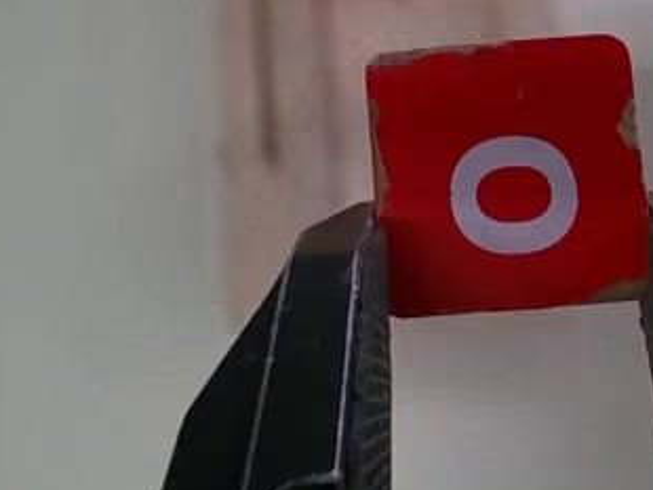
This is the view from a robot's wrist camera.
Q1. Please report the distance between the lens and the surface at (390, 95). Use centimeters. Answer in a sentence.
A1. The surface at (390, 95) has a depth from the camera of 9.8cm.

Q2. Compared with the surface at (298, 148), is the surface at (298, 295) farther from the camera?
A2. no

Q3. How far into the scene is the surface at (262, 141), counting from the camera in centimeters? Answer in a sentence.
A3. Seen from the camera, the surface at (262, 141) lies at a depth of 14.3cm.

